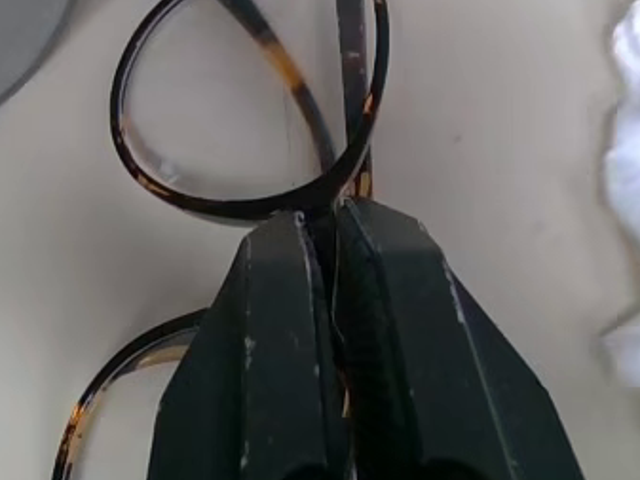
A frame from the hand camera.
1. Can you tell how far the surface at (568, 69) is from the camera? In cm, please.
15.3 cm or so.
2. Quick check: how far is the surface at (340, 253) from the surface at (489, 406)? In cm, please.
The distance is about 2.7 cm.
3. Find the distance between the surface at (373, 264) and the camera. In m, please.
The camera is 0.075 m from the surface at (373, 264).
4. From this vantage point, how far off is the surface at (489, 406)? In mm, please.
Maybe 65 mm.
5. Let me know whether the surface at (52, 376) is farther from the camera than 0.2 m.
no
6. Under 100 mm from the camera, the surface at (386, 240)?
yes
